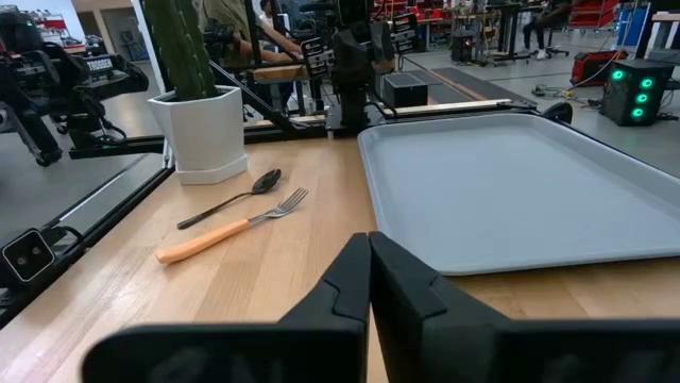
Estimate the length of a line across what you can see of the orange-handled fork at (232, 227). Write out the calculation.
Real span ≈ 20.3 cm
Opposite edges: (158, 260), (305, 196)
Span in pixels = sqrt((305 - 158)^2 + (260 - 196)^2) = 160 px
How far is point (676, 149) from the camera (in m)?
2.48
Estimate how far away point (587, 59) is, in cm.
337.7
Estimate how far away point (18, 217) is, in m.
2.36
